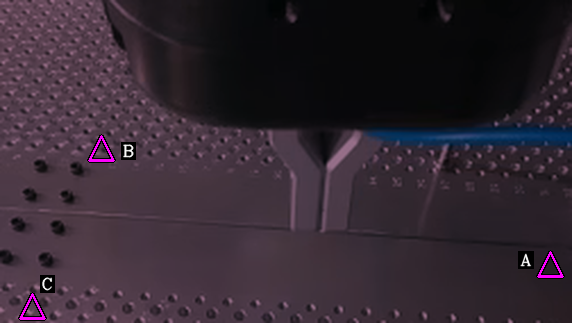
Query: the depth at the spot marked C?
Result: 0.484 meters
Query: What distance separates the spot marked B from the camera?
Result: 0.587 meters
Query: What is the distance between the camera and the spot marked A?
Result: 0.527 meters
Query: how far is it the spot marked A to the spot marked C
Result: 0.383 meters
